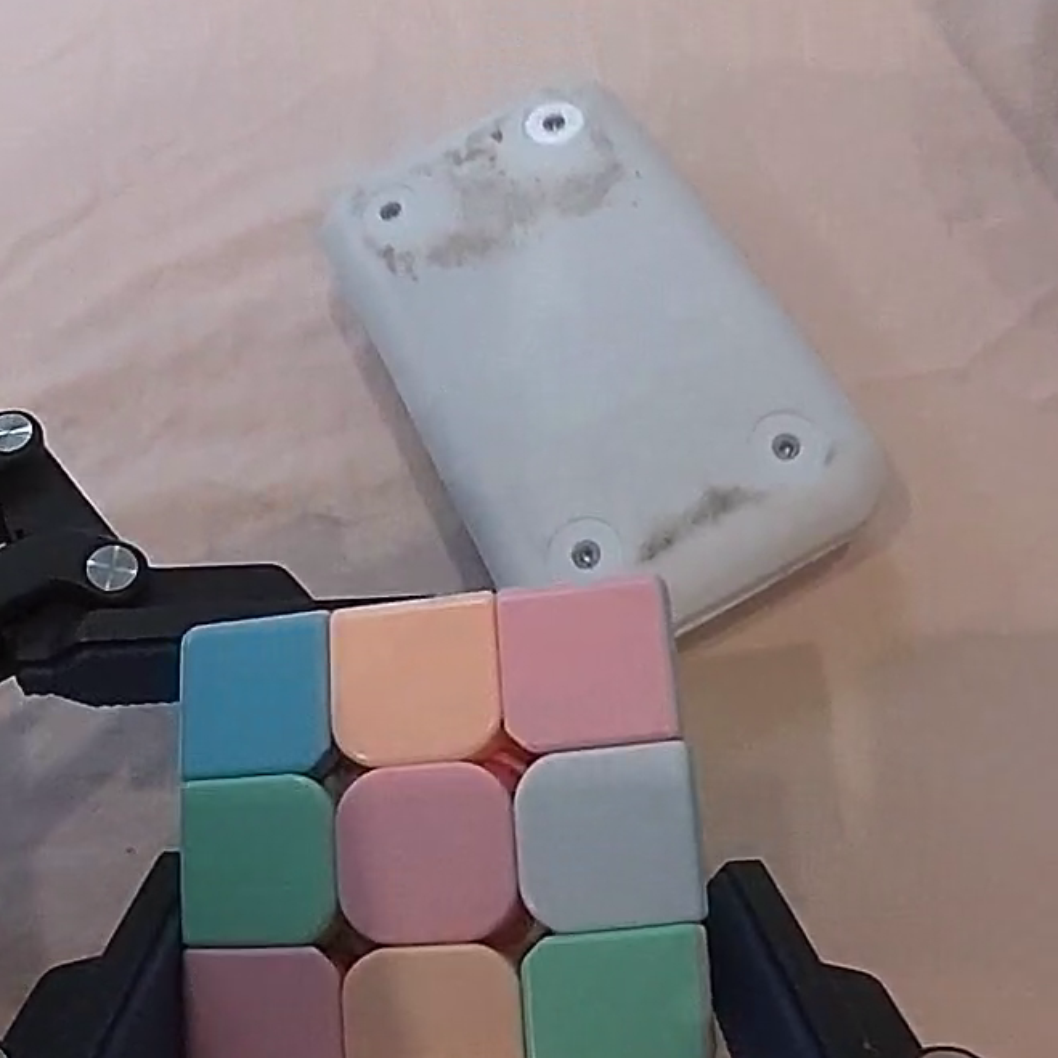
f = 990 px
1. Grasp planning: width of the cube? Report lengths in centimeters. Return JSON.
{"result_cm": 1.9}
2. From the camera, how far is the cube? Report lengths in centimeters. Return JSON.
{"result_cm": 10.4}
